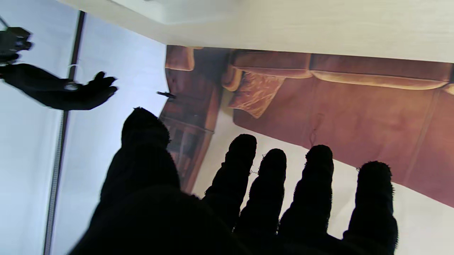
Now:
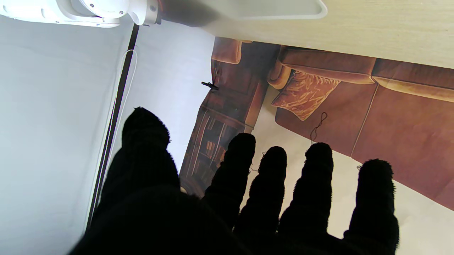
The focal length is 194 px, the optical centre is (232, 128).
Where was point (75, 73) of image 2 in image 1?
[10, 94]
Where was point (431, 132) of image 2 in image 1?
[360, 114]
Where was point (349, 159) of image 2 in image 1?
[299, 148]
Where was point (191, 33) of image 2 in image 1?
[141, 44]
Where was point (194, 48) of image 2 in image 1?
[146, 59]
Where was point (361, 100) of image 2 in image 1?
[303, 93]
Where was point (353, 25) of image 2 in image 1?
[274, 25]
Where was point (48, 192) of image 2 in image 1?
out of view
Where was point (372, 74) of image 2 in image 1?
[309, 68]
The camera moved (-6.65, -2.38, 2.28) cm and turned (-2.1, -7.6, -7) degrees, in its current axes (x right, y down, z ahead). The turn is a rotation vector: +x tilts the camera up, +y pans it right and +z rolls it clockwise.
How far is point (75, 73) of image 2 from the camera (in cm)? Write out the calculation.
In image 1: (10, 94)
Lens distortion: too large to triangulate
Depth by eye: about 75.7 cm
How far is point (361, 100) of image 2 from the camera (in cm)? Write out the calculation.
In image 1: (303, 93)
Lens distortion: small
Corrected for the turn = (303, 93) rotated by (2.1, 7.6, 7) degrees = (339, 94)
Disparity in x = 339 - 361 = -22 px
Pixels from centre = 339 - 232 = 107 px
Depth = (focal length * move right - pixels from centre * move ahead) / disparity = (194 * (-6.65) - 107 * 2.28) / (-22) = (-1290.1 - 243.96) / (-22) = -1534.06 / (-22) = 69.7 cm
